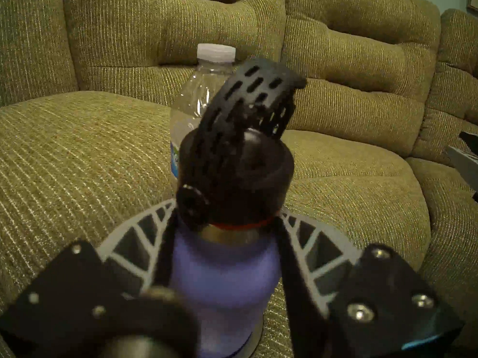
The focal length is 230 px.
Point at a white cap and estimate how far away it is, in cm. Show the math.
Position in the image: (216, 53)
Edges: (197, 51), (235, 55)
Size in the image = √((235 − 197)² + (55 − 51)²) = 38 px
Physical size ≈ 2.7 cm
Distance from the camera = focal length × physical size ÷ size in the image = 230 × 2.7 ÷ 38 = 16.3 cm
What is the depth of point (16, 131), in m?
0.23
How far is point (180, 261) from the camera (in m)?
0.11
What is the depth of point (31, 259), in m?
0.14
